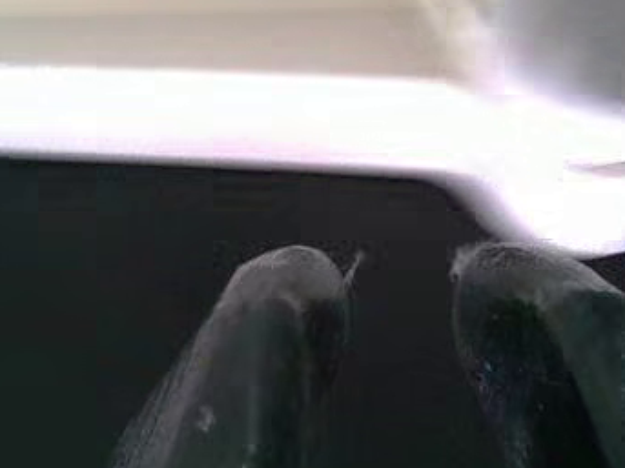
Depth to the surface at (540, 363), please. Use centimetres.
7.4cm
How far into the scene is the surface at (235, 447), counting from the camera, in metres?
0.061m
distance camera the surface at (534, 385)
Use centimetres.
7.6cm
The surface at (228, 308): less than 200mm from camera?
yes
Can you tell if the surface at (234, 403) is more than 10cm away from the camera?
no
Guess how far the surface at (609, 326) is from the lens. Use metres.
0.067m
